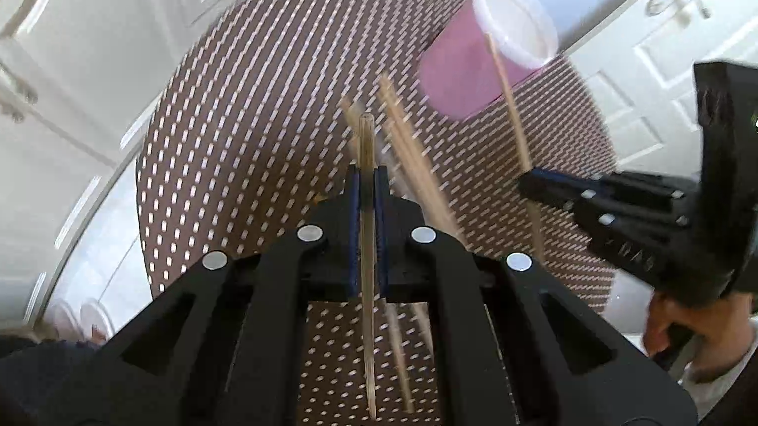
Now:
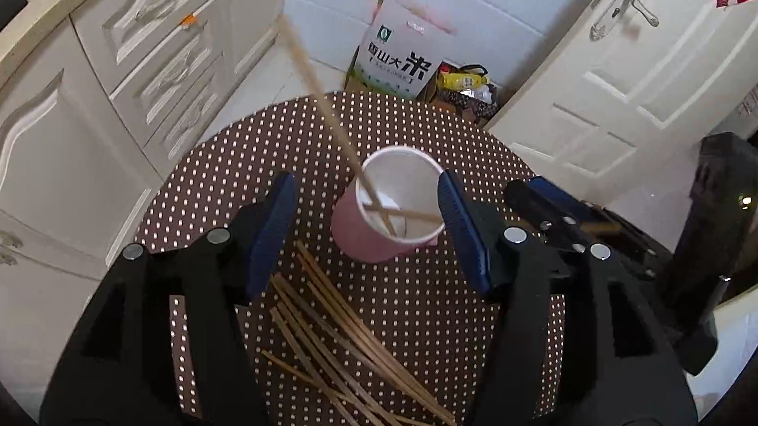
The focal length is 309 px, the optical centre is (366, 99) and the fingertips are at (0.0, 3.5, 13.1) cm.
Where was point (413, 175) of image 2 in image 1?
[519, 29]
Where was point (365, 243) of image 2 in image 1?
[456, 70]
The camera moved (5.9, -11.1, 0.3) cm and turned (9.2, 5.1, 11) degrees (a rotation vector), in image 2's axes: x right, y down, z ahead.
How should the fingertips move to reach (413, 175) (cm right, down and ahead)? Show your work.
Match in image 1: (519, 29)
Lens distortion: too large to triangulate
Estimated depth ≈ 25.2 cm
Right of the camera ≈ 4.0 cm
Down from the camera ≈ 6.4 cm
Offset = (right, down, depth) - fingertips = (4.0, 6.4, 25.2) - (0.0, 3.5, 13.1) = (4.0, 2.9, 12.1) cm
If I closed now, would that point be between the fingertips? no
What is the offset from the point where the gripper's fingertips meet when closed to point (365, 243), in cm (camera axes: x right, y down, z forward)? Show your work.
Match in image 1: (456, 70)
Lens distortion: too large to triangulate
Estimated depth ≈ 22.8 cm
Right of the camera ≈ 0.0 cm
Down from the camera ≈ 11.5 cm
Offset = (right, down, depth) - fingertips = (0.0, 11.5, 22.8) - (0.0, 3.5, 13.1) = (0.0, 8.0, 9.7) cm
If I closed now, would that point be between the fingertips? no
